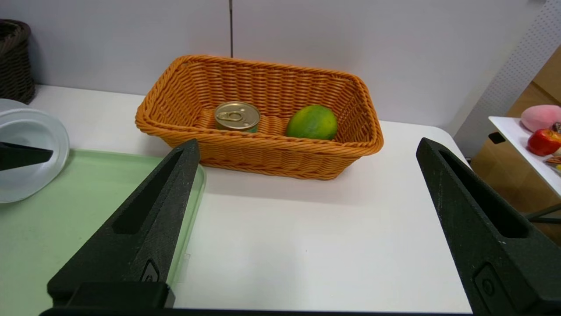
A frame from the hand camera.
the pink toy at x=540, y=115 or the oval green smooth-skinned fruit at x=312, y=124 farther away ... The pink toy
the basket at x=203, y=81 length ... 29.8 cm
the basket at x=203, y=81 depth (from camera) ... 46.5 cm
